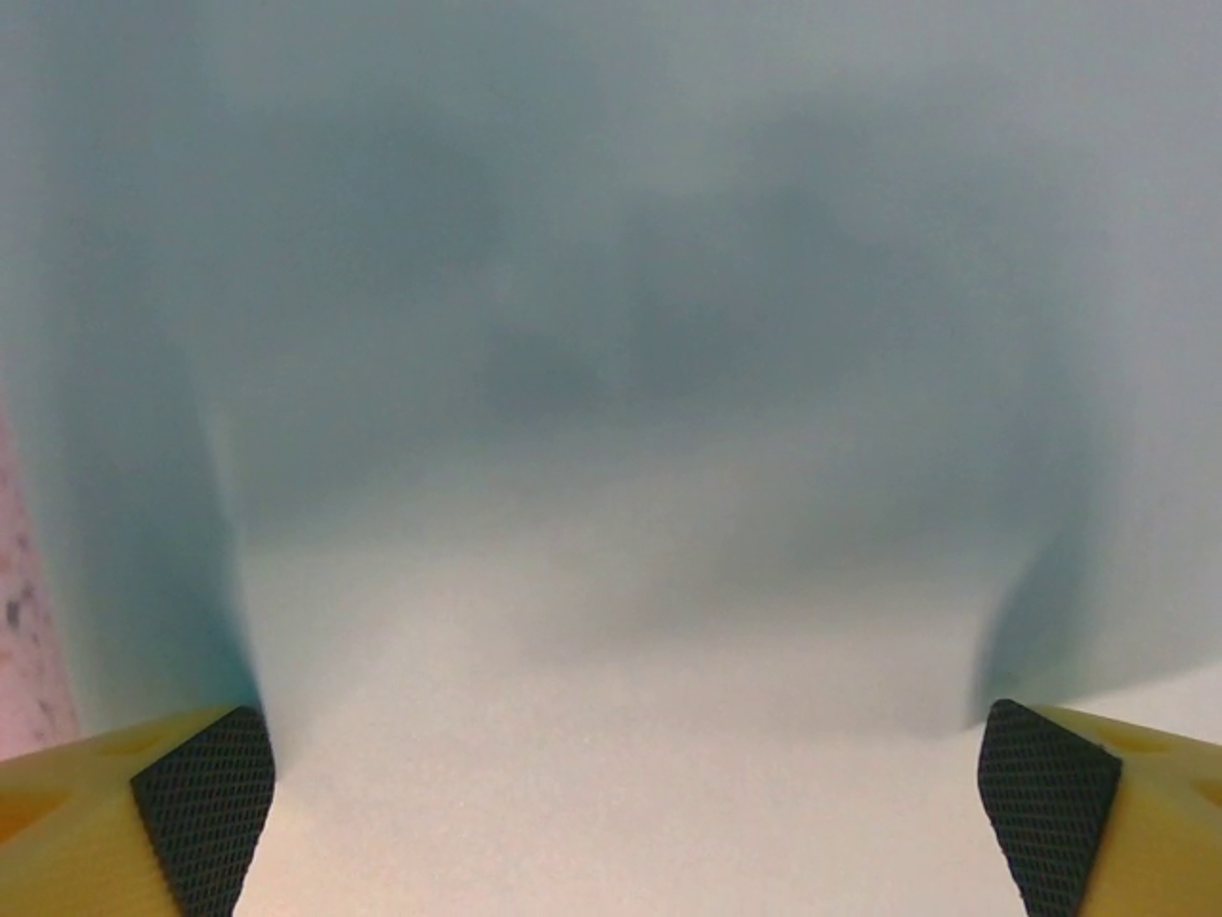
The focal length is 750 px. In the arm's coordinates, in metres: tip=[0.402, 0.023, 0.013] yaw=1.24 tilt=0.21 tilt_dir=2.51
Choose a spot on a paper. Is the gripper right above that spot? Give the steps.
Paper: pixel (611, 383)
Going straight down, the gripper lands at: (622, 723)
Error right in the image ≈ -0.001 m
Error up in the image ≈ 0.044 m
Image right, in the arm's axes = (cos(yaw), sin(yaw)) = (cos(1.24), sin(1.24)) = (0.325, 0.946)
Image up, in the arm's axes = (-sin(yaw), cos(yaw)) = (-0.946, 0.325)
Move = error right × image right + error up × image up = -0.001 × (0.325, 0.946) + 0.044 × (-0.946, 0.325) = (-0.042, 0.013) m
Target = tip + move = (0.402, 0.023) + (-0.042, 0.013) = (0.360, 0.036) m
Distance to move = √((-0.042)² + 0.013²) = 0.044 m
Lined up (within 0.02 m)? 0.044 ≥ 0.02, so no
